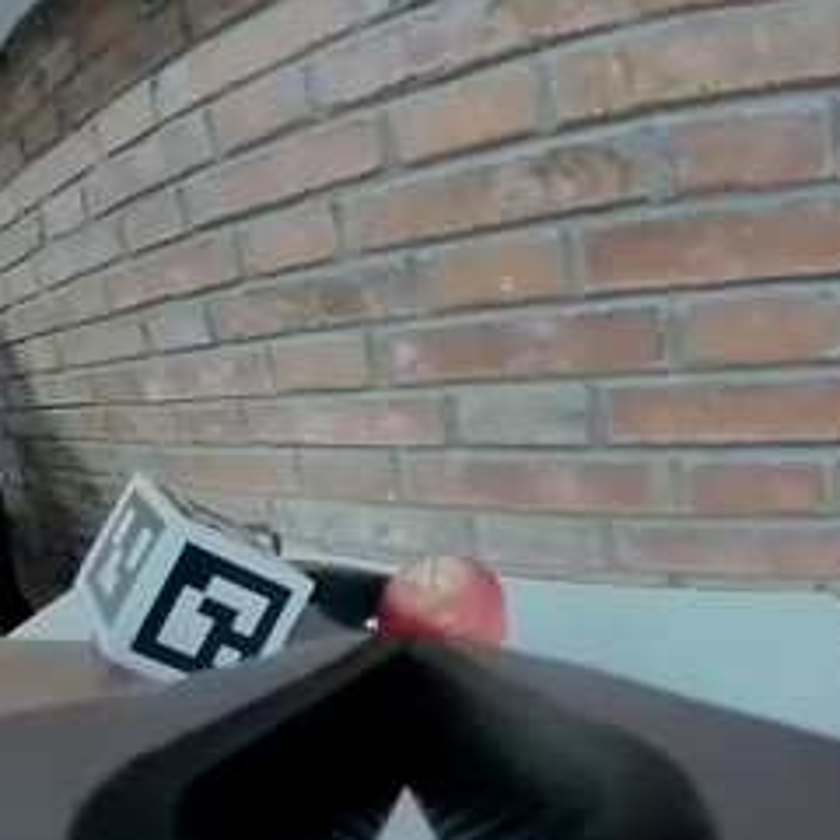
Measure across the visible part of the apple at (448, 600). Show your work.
Physical span ≈ 7.5 cm
Endpoints: (379, 600), (505, 600)
Apparent span = 505 − 379 = 126 px
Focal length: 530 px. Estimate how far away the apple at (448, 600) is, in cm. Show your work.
Distance = focal length × physical span / apparent span = 530 × 7.5 / 126 = 31.5 cm
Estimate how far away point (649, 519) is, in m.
0.395
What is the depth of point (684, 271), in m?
0.326
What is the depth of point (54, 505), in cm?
85.2
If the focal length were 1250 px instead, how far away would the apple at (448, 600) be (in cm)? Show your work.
Distance = focal length × physical span / apparent span = 1250 × 7.5 / 126 = 74.4 cm
